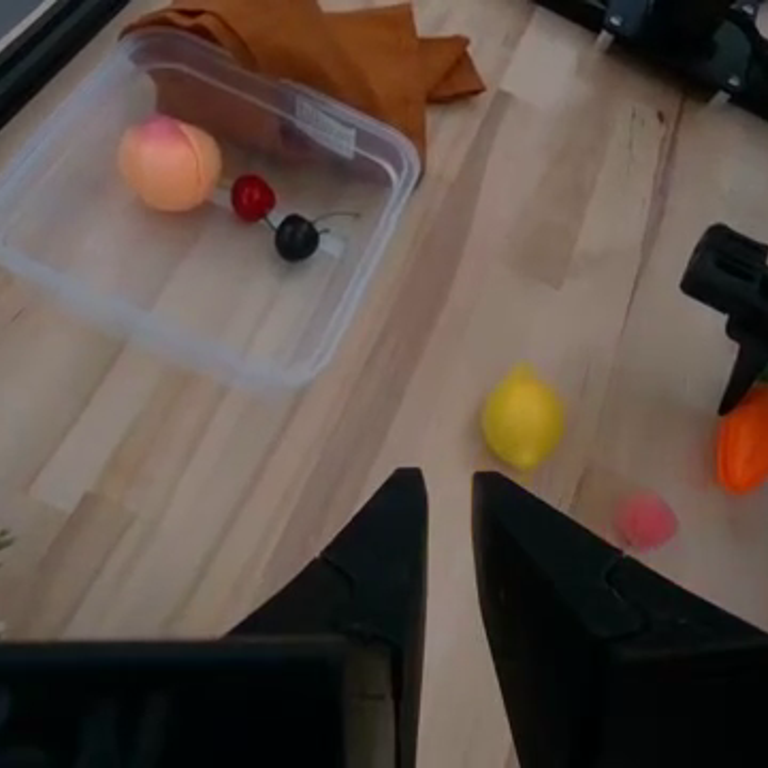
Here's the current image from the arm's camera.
1. Which side of the dark berry is its near side to the gripper, left or right, as the camera sees it?
right
2. If a detector's box for the peach-pink fruit at pixel x=171, y=161 landed squarely on the dark berry, is the box displaced to the right or left of where it belongs?
right
